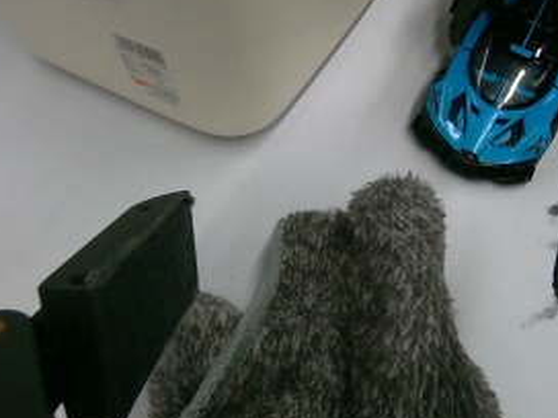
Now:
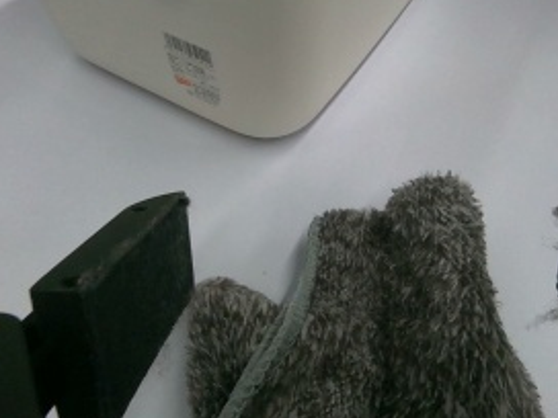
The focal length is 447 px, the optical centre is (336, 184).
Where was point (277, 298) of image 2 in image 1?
[243, 304]
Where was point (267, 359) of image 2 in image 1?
[215, 379]
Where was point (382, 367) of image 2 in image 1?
[342, 377]
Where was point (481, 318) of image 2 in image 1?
[434, 330]
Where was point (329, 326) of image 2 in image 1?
[284, 339]
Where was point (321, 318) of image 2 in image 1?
[276, 331]
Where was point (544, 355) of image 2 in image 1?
[516, 351]
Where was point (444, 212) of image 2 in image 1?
[401, 216]
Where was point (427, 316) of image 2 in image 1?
[382, 327]
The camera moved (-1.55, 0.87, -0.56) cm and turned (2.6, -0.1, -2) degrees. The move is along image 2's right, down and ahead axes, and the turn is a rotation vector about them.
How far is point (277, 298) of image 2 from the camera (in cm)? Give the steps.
Same point in image 1: (243, 304)
Lens distortion: small
Without the rotation = (243, 304) rotated by (-2.6, 0.1, 2) degrees = (238, 323)
Parallax in x = 238 - 277 = -39 px
Pixels from centre = 238 - 336 = -98 px
Depth = (focal length · move right - pixels from centre · move ahead) / parallax = (447 · (-1.55) - (-98) · (-0.56)) / (-39) = (-692.85 - 54.88) / (-39) = -747.73 / (-39) = 19.2 cm
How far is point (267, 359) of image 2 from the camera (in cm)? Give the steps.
Same point in image 1: (215, 379)
Lens distortion: small
Without the rotation = (215, 379) rotated by (-2.6, 0.1, 2) degrees = (206, 399)
Parallax in x = 206 - 267 = -61 px
Pixels from centre = 206 - 336 = -130 px
Depth = (focal length · move right - pixels from centre · move ahead) / parallax = (447 · (-1.55) - (-130) · (-0.56)) / (-61) = (-692.85 - 72.8) / (-61) = -765.65 / (-61) = 12.6 cm
